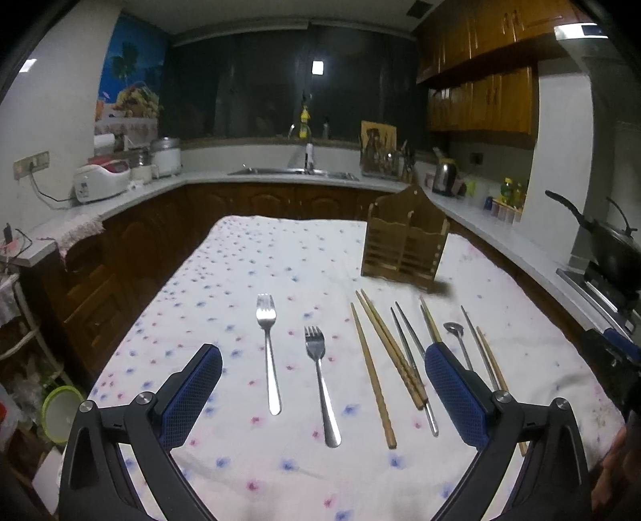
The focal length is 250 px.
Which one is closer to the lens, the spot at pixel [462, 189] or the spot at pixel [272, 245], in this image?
The spot at pixel [272, 245]
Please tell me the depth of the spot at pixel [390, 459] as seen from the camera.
0.18m
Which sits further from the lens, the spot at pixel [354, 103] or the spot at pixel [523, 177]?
The spot at pixel [354, 103]
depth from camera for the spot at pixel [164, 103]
1.58m
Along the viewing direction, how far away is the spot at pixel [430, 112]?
1.71m
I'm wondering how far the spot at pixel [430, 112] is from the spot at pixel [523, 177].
1.04m
